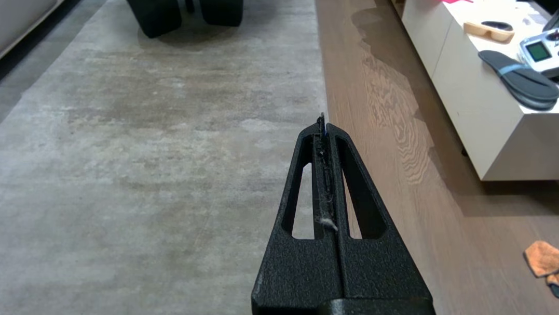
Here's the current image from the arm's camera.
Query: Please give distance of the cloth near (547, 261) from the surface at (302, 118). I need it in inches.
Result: 38.6 in
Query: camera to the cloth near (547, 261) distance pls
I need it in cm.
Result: Looks like 97.3 cm.
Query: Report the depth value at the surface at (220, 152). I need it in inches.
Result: It's roughly 52.7 in from the lens.
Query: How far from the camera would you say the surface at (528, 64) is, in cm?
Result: 97.4 cm or so.
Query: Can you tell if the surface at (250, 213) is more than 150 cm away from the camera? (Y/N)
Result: N.
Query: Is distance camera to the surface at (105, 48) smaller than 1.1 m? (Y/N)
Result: N.
